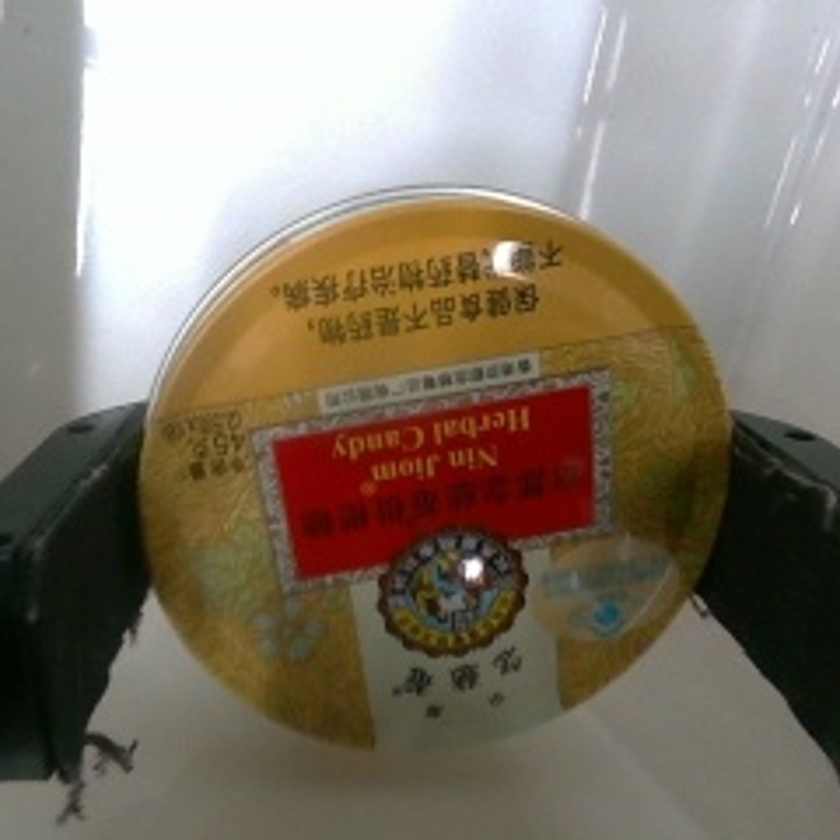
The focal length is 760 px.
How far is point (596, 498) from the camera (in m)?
0.09
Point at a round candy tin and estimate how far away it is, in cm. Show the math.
Position in the image: (439, 439)
Edges: (141, 469), (726, 469)
Size in the image = 726 - 141 = 585 px
True size ≈ 6.5 cm
Depth = focal length × true size / size in the image = 760 × 6.5 / 585 = 8.4 cm
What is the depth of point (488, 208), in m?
0.07
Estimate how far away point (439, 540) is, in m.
0.09
